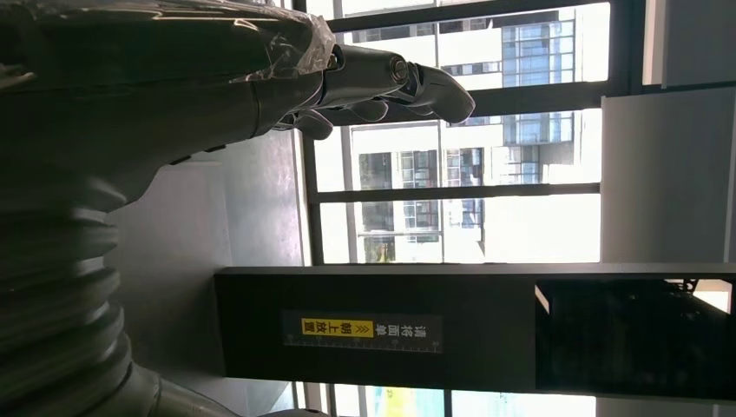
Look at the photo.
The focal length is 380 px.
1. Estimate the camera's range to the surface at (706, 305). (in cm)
That's 37.9 cm.
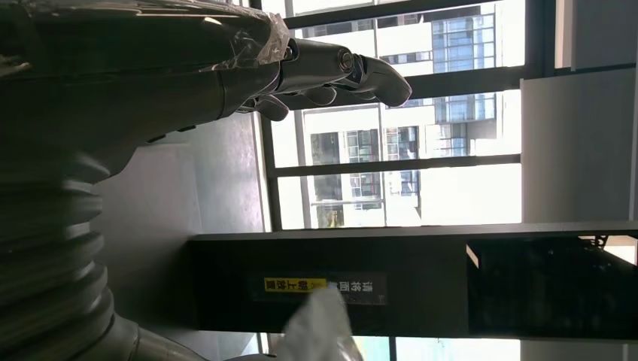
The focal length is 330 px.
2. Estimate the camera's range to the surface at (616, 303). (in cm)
That's 37.8 cm.
